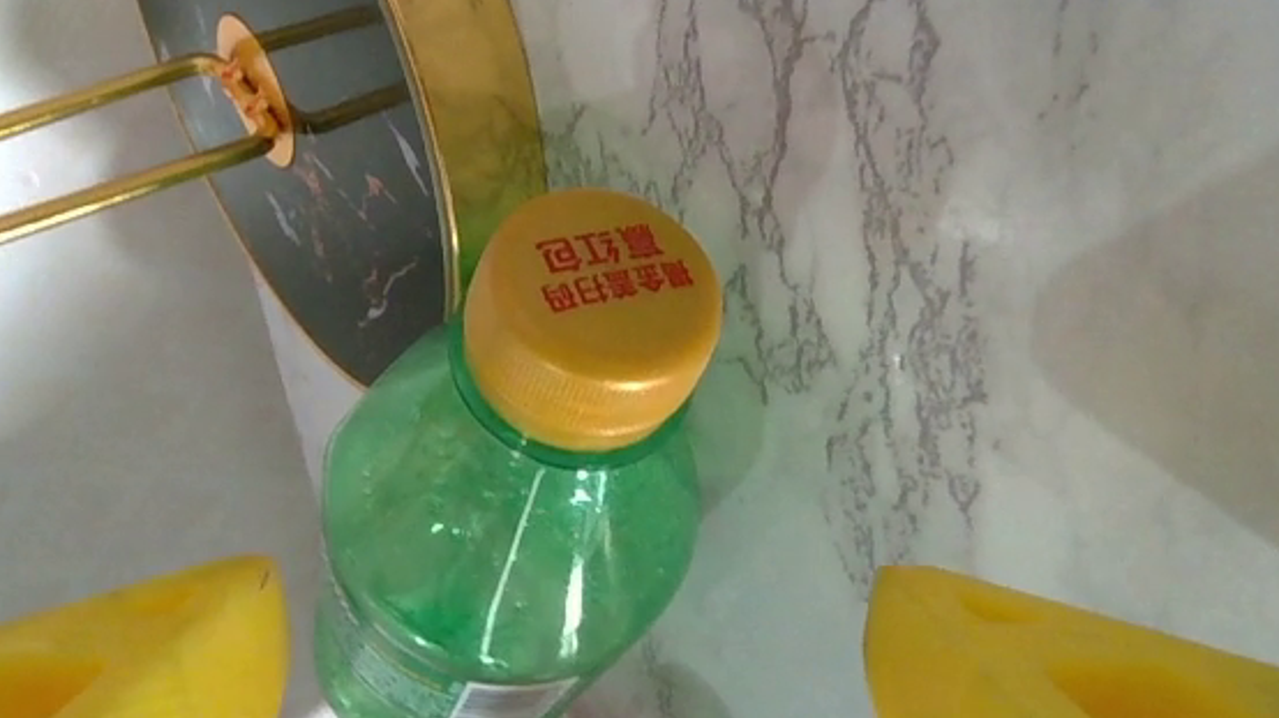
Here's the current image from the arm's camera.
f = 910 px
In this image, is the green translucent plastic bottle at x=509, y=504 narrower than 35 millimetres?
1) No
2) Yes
1
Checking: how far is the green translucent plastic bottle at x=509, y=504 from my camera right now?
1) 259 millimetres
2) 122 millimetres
2
